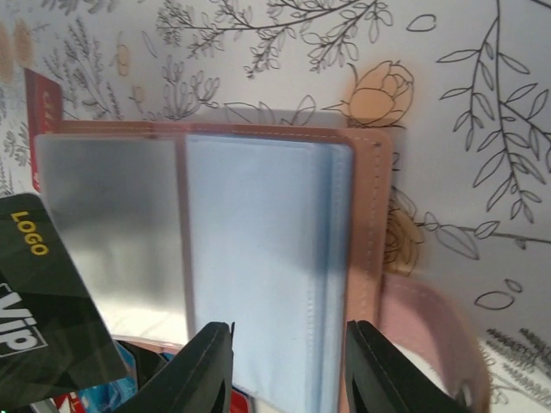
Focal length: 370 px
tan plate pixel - tan plate not visible
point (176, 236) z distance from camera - 15.1 cm
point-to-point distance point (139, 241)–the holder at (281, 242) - 7.0 cm
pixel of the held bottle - held bottle not found
